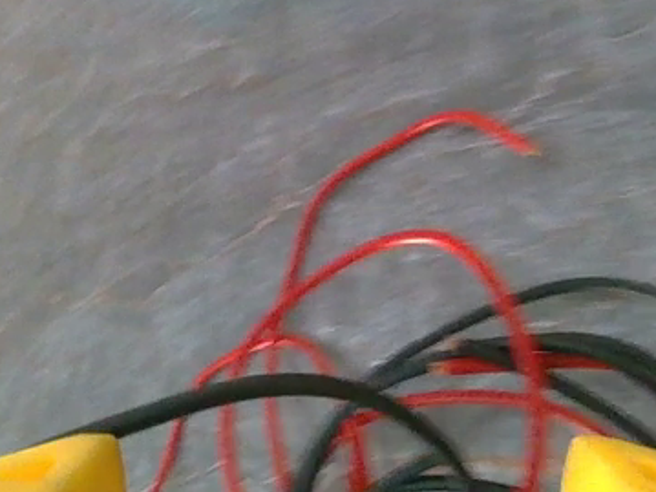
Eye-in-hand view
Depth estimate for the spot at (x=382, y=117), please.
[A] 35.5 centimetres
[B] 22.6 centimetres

B

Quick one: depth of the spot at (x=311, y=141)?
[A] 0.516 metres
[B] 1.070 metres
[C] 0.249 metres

C

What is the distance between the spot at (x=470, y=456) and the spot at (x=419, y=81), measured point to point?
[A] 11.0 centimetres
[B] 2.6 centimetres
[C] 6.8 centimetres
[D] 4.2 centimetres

A

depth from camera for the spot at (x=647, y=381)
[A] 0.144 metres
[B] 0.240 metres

A

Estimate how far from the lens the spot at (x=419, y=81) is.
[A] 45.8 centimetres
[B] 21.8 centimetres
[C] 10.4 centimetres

B

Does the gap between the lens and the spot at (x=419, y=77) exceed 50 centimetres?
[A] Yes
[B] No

B

